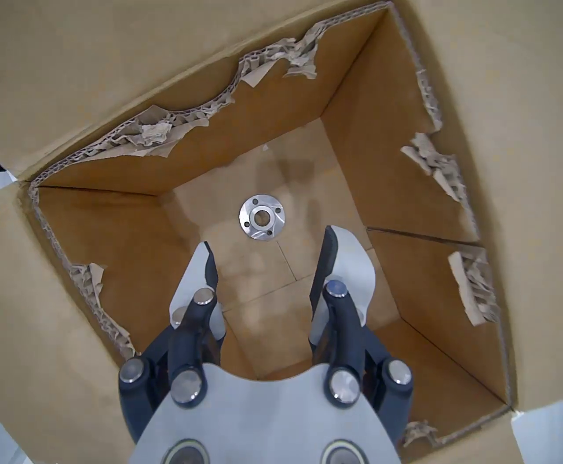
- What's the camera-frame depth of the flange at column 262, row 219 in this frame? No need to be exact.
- approx. 11in
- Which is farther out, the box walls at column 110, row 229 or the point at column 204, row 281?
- the box walls at column 110, row 229
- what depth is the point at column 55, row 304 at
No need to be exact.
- approx. 5in
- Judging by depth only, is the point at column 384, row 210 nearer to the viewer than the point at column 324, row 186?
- yes
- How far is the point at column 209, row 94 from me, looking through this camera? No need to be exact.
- approx. 5in
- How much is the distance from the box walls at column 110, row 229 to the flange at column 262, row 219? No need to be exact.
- approx. 6in
